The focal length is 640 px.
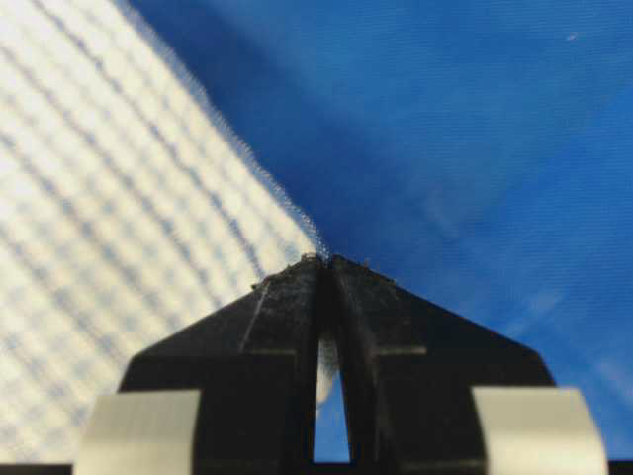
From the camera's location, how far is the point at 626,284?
0.22 m

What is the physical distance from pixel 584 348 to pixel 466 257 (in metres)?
0.05

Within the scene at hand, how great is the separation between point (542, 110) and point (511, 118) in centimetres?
1.1

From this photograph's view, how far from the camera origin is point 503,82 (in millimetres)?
242

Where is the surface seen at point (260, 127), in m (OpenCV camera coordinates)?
(-0.020, -0.045, 0.244)

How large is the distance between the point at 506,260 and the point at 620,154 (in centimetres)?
5.6

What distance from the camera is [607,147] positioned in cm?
23.1

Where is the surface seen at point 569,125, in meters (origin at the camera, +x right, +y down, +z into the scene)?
(0.094, -0.044, 0.235)

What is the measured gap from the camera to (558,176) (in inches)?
9.12

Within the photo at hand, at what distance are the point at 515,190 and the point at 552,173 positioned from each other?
0.048 ft

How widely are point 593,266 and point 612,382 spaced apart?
4.0 centimetres

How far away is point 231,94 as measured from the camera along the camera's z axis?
0.810 ft

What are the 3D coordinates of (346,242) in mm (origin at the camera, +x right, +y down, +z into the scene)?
(12, -1, 235)

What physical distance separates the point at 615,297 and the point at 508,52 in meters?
0.10

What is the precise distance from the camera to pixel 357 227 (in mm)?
236

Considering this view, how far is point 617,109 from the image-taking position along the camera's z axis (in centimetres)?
23.3

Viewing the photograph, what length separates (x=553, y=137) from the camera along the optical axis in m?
0.23

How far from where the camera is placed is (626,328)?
0.726ft
